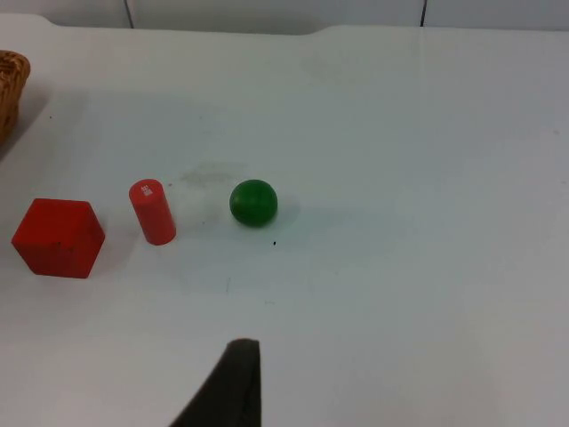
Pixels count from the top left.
**How far is the cylinder at x=154, y=212 from where the picture was taken? Write numbers in words.**
Forty-six centimetres

**Along the viewing direction, how far away is point x=188, y=264? Write numbers in words.**
Forty-eight centimetres

**Point x=276, y=269 is how far from the block at x=57, y=237? Write numbers in words.**
Eighteen centimetres

**In the actual world, the cylinder at x=154, y=212 is how far from point x=48, y=124? Write numbers in words.**
Twenty-four centimetres

**What's the distance to the ball at x=253, y=203 from the camera position? Write numbers in words.**
Forty-eight centimetres

